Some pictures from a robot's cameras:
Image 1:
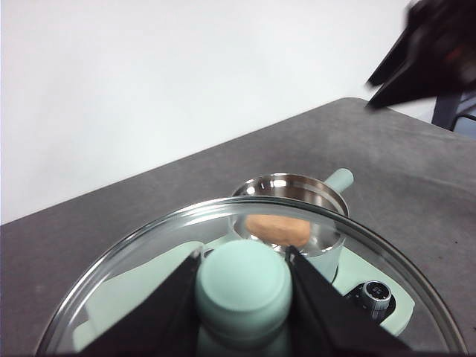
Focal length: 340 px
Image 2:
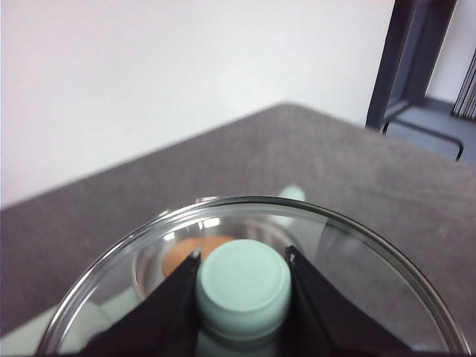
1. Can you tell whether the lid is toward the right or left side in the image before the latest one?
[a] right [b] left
b
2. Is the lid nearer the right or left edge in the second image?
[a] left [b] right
b
